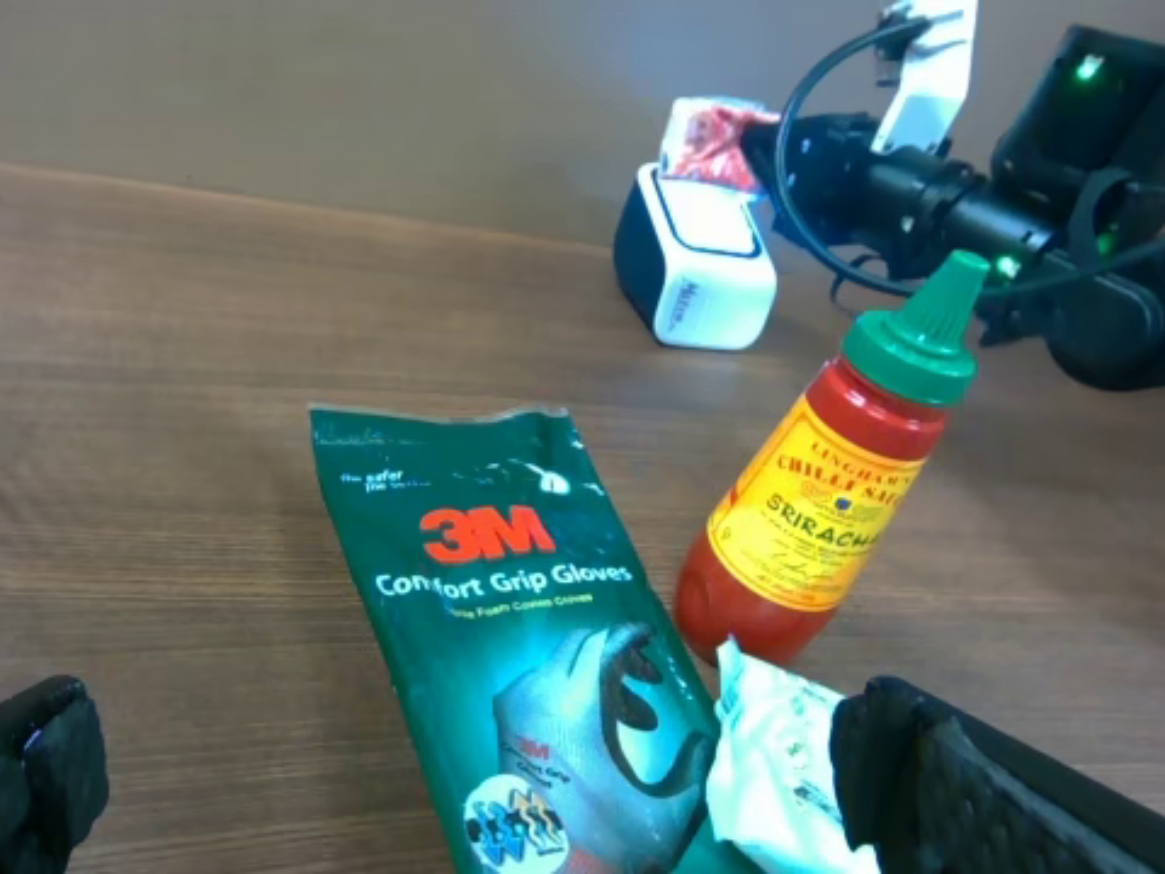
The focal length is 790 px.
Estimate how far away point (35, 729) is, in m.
0.082
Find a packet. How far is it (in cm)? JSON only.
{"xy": [544, 680], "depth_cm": 28.2}
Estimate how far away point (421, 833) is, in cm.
25.0
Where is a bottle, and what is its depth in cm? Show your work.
Location: (799, 520)
Opposite edges: (707, 661), (977, 257)
Apparent size = √((977 − 707)² + (661 − 257)²) = 486 px
True size ≈ 18.3 cm
Distance from the camera = focal length × true size / apparent size = 790 × 18.3 / 486 = 29.7 cm
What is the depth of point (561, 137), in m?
0.603
